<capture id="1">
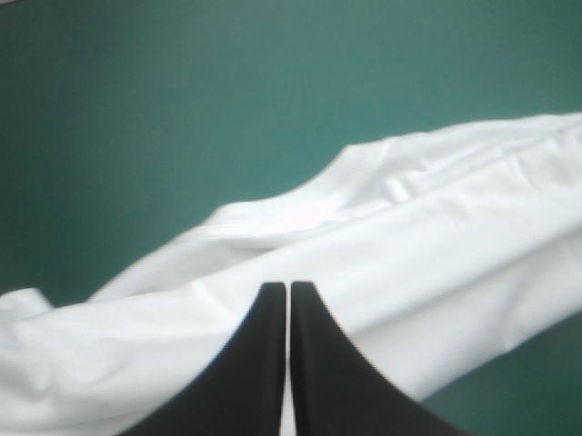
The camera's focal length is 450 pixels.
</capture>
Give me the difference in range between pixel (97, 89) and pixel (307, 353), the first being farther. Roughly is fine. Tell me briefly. Roughly 235 millimetres farther from the camera.
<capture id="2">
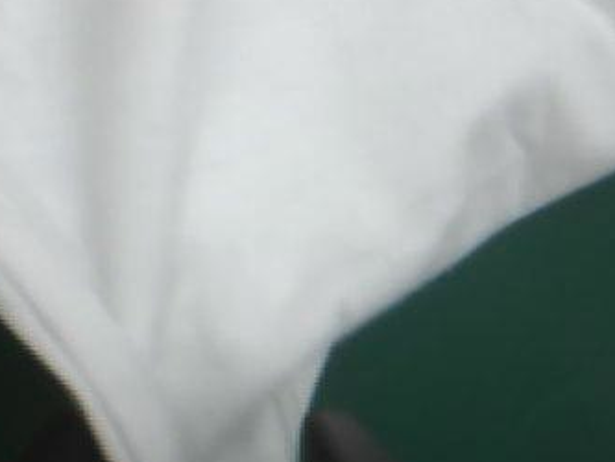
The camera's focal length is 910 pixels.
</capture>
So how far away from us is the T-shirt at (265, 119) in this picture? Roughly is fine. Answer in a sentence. It's 175 millimetres away.
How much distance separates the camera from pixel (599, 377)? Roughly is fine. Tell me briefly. 211 millimetres or so.
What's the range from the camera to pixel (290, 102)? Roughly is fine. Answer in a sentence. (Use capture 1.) It's 331 millimetres away.
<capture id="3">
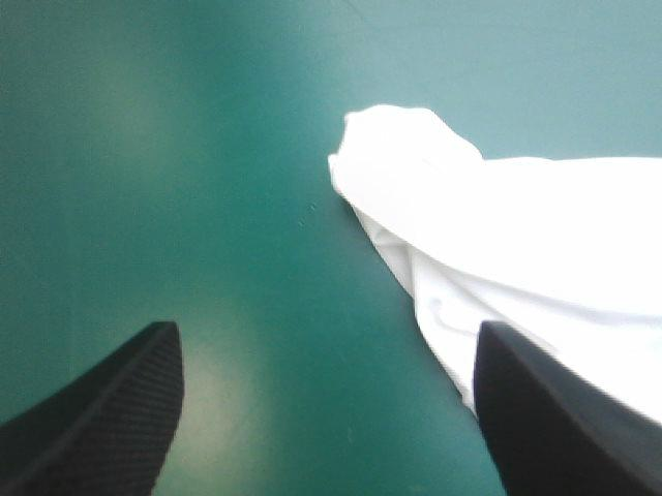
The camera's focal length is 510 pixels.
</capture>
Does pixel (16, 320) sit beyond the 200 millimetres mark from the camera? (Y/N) Y
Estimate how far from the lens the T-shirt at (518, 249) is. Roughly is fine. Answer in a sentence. It's 310 millimetres away.
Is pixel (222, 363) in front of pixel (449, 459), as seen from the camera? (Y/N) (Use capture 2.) Y
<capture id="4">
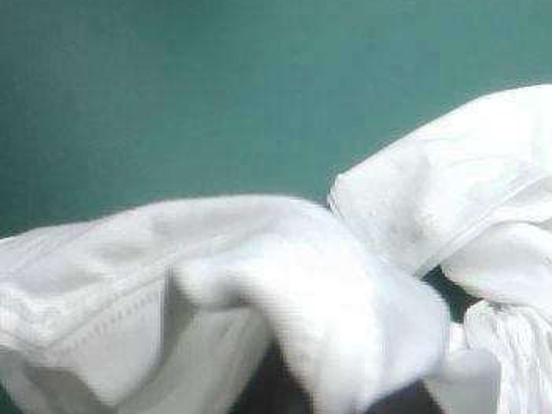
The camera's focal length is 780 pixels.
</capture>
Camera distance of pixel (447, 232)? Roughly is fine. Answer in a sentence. It's about 397 millimetres away.
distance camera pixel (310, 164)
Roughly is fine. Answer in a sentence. Its depth is about 460 millimetres.
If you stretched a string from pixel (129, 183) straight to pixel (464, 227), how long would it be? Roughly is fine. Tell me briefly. Just about 192 millimetres.
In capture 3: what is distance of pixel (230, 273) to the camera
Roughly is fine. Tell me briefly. Looks like 336 millimetres.
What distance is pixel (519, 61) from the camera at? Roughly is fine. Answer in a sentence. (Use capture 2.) I'd estimate 188 millimetres.
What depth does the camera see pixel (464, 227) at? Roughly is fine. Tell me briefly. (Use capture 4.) Estimated at 397 millimetres.
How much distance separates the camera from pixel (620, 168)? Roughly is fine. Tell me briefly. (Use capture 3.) About 309 millimetres.
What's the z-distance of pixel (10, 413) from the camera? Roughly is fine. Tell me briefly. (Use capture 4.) Close to 405 millimetres.
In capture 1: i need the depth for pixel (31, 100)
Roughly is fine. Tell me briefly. 307 millimetres from the camera.
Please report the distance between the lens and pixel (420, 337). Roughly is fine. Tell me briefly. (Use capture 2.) 197 millimetres, roughly.
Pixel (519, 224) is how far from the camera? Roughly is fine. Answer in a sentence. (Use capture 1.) It's roughly 295 millimetres from the lens.
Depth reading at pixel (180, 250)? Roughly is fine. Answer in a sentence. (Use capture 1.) That's 273 millimetres.
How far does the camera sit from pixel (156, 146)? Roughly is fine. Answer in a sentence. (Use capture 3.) It's roughly 358 millimetres from the lens.
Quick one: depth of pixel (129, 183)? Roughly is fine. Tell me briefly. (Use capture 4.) About 456 millimetres from the camera.
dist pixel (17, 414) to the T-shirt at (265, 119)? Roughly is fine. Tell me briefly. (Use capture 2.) Just about 75 millimetres.
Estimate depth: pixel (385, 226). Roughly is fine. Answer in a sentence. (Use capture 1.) It's about 286 millimetres away.
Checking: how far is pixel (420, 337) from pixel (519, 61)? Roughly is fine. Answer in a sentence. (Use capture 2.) My estimate is 59 millimetres.
